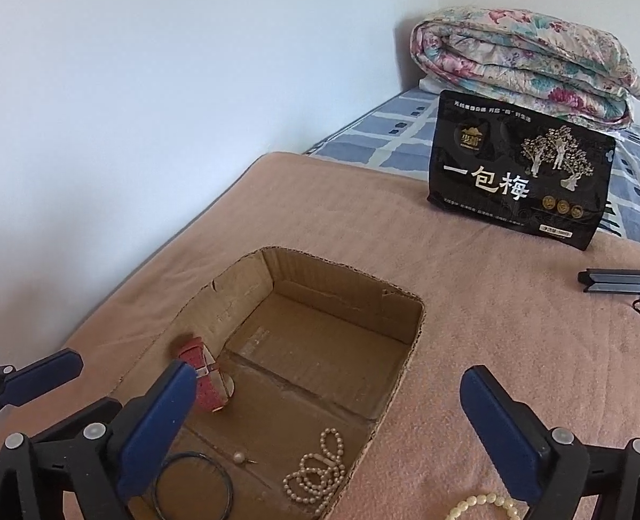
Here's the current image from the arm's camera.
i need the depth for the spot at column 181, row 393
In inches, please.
3.8 inches

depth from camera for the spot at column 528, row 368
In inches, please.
9.2 inches

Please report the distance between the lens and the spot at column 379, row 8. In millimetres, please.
694 millimetres

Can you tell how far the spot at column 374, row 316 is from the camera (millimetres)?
273 millimetres

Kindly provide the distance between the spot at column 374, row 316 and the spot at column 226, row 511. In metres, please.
0.199 metres

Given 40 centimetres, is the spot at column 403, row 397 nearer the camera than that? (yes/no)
yes

